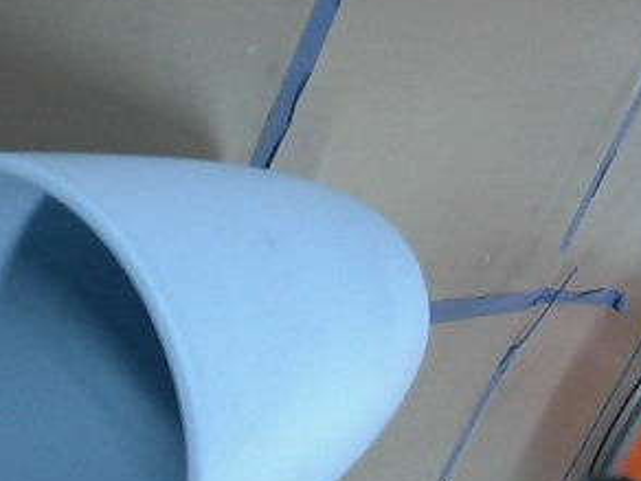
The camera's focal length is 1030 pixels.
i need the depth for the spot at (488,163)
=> Close to 36.1 centimeters.
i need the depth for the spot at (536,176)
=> Close to 40.0 centimeters.
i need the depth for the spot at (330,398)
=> Close to 17.6 centimeters.
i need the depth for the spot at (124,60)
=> Close to 20.0 centimeters.
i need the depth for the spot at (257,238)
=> Close to 16.6 centimeters.
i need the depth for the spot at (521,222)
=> Close to 41.0 centimeters.
